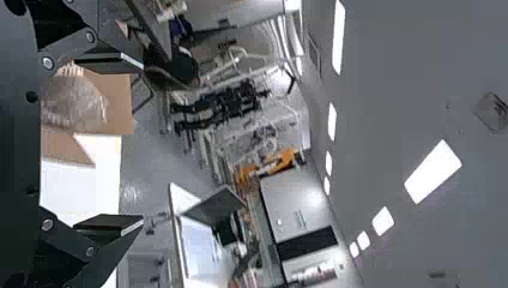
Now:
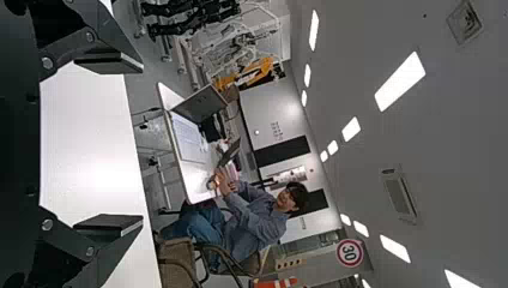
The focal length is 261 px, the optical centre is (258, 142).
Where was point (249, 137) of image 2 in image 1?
[271, 227]
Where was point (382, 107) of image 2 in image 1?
[416, 199]
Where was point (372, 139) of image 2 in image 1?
[409, 234]
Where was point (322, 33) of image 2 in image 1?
[341, 124]
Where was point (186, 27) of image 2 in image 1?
[209, 122]
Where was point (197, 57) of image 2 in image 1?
[219, 148]
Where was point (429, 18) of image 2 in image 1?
[453, 109]
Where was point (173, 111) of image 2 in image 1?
[183, 215]
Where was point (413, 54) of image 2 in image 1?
[442, 142]
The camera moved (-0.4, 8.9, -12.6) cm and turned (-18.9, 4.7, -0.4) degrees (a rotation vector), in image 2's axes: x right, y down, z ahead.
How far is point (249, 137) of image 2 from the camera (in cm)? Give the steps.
In image 1: (271, 227)
Lens distortion: small
Without the rotation = (271, 227) rotated by (18.9, -4.7, 0.4) degrees = (249, 138)
Disparity in y = 138 - 137 = 1 px, too small to triangulate
Estimated depth ≈ 1054.7 cm
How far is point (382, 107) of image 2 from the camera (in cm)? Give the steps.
In image 1: (416, 199)
Lens distortion: small
Without the rotation = (416, 199) rotated by (18.9, -4.7, 0.4) degrees = (386, 112)
Disparity in y = 112 - 107 = 5 px, too small to triangulate
Estimated depth ≈ 355.7 cm
